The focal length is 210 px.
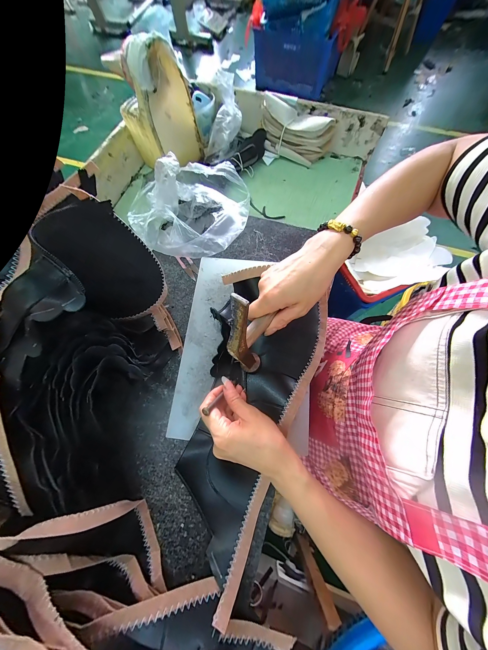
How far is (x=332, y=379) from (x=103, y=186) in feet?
2.03

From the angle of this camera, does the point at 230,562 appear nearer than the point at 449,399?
No

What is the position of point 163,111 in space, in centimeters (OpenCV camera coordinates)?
(-15.7, -41.4, 41.6)

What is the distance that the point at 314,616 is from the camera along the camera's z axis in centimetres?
61.9

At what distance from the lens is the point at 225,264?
0.39 metres

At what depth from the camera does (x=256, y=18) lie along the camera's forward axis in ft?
4.29

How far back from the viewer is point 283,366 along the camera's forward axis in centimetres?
32.4

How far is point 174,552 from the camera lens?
28.2 centimetres

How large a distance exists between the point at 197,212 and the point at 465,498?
523 mm

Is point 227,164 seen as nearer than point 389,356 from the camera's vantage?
No

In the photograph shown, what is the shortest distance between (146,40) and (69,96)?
242.6 cm

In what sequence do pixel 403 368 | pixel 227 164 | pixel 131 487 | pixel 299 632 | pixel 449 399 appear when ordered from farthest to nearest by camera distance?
pixel 299 632 > pixel 227 164 > pixel 131 487 > pixel 403 368 > pixel 449 399

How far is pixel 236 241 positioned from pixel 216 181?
113 mm

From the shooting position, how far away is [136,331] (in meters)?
0.34

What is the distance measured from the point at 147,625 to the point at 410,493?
0.29 metres

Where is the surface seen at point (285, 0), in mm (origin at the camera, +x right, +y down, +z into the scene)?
(226, -1752, 1158)

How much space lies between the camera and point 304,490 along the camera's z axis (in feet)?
0.74

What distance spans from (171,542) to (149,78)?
2.322 feet

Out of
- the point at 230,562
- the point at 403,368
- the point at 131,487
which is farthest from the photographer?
the point at 131,487

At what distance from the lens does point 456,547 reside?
0.14 metres

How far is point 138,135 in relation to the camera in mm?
457

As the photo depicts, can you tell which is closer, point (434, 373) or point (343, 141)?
point (434, 373)

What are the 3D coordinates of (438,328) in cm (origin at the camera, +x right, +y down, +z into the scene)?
(17.8, 0.3, 19.6)
